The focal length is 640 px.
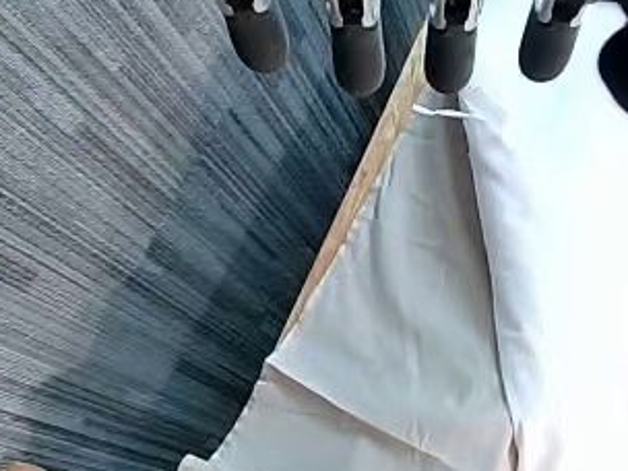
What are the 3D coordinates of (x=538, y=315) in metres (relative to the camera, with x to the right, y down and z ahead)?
(0.228, 0.082, 0.633)

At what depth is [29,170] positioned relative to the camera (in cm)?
72.4

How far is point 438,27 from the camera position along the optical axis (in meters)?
0.17

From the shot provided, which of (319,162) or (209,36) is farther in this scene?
(319,162)

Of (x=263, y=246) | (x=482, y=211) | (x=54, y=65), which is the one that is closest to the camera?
(x=482, y=211)

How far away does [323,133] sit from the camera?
107.9cm

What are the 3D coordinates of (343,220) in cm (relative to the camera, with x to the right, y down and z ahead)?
(3.6, -1.8, 76.2)

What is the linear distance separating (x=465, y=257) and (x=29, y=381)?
0.49 m

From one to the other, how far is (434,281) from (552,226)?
0.15 m

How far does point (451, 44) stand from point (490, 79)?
0.50 metres

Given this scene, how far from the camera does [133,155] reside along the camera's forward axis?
31.94 inches

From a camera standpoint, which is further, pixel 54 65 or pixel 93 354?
pixel 93 354

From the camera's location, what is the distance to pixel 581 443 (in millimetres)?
677

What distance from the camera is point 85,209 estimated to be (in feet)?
2.57

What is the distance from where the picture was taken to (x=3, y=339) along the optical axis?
750 millimetres

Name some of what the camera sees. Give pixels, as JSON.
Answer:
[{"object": "bed skirt", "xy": [372, 391]}]

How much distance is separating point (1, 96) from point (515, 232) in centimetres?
50.6

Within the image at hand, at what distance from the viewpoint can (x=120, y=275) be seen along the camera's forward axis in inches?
33.12
